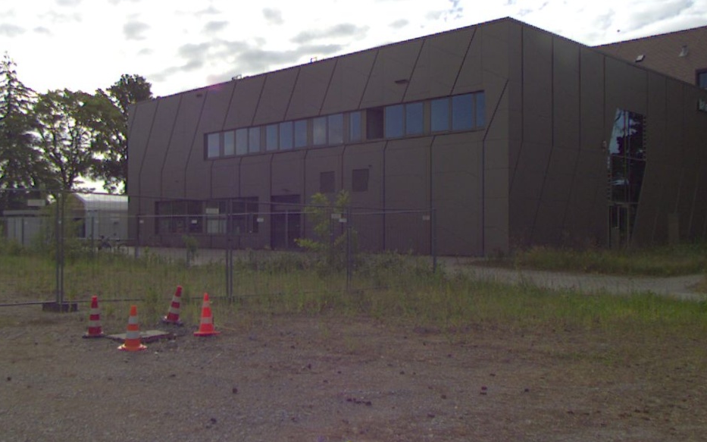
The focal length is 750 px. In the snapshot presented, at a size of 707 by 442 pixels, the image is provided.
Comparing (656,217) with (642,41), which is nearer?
(656,217)

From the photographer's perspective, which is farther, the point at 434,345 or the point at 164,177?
the point at 164,177

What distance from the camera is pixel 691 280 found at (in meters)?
22.9

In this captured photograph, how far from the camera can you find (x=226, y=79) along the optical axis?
44967mm

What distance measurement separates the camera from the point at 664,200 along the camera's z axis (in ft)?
150

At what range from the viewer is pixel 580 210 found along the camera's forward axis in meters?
37.7

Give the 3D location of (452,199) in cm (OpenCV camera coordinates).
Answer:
(434, -93, 3479)

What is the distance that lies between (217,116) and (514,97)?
19.5 metres

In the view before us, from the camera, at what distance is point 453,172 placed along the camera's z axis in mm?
34838

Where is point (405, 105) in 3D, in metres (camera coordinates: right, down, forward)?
(2.38, -5.30, 36.78)

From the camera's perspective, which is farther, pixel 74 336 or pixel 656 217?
pixel 656 217

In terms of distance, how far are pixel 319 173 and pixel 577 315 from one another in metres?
28.1

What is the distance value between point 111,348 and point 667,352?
22.5 ft

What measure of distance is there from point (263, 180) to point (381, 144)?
8.60 m

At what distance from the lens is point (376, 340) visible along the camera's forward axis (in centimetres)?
970

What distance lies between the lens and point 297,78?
135 feet

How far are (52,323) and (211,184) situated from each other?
36325mm

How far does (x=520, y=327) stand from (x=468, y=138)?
23.3 m

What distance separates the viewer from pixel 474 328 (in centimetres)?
1119

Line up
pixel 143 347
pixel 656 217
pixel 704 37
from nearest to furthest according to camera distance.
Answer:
1. pixel 143 347
2. pixel 656 217
3. pixel 704 37

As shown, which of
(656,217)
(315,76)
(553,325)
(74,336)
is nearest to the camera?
(74,336)

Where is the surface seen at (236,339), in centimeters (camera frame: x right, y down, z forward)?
(-150, 144, 945)

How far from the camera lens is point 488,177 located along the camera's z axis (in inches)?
1326
